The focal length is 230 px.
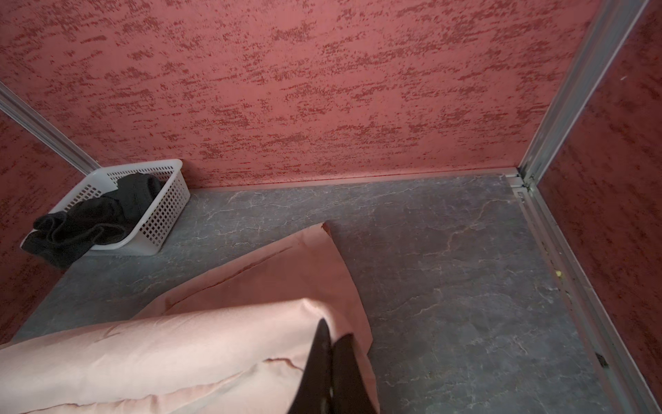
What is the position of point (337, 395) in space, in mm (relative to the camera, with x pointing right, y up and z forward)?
(3, -47, 61)

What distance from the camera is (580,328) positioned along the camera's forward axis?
333 millimetres

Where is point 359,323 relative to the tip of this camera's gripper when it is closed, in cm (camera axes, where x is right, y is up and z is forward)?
(5.6, -14.3, 29.7)

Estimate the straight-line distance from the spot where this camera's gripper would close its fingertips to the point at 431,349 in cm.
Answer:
34.2

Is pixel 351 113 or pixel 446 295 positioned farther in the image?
pixel 351 113

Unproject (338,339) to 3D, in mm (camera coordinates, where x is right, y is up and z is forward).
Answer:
(4, -44, 80)

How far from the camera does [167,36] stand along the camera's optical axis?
41.7 centimetres

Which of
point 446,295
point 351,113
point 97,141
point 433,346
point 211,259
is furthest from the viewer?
point 97,141

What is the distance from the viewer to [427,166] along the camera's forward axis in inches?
22.36

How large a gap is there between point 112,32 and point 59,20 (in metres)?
0.098

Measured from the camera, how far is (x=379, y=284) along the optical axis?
427mm

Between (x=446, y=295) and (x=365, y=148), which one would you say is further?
(x=365, y=148)

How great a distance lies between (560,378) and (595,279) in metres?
0.191

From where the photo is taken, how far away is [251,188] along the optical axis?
668 millimetres

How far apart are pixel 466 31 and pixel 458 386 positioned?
49.0cm

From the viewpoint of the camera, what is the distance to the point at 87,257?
64.5 centimetres

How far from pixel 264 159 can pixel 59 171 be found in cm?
60.6

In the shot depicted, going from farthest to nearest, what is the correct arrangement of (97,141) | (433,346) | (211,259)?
1. (97,141)
2. (211,259)
3. (433,346)

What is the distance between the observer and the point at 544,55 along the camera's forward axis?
376mm

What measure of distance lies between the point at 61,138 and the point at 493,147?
111.8 cm

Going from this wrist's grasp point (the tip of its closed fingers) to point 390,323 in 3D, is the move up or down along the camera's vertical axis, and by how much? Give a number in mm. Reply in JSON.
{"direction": "down", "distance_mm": 139}

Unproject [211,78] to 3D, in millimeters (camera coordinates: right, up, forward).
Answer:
(-230, 229, 467)

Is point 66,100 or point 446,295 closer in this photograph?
point 446,295

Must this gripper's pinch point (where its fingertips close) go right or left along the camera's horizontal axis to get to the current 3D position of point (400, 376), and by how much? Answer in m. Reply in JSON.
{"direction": "right", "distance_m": 0.108}

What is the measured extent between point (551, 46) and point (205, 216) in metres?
0.788

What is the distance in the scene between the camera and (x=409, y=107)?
464 mm

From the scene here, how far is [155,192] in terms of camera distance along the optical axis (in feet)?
1.975
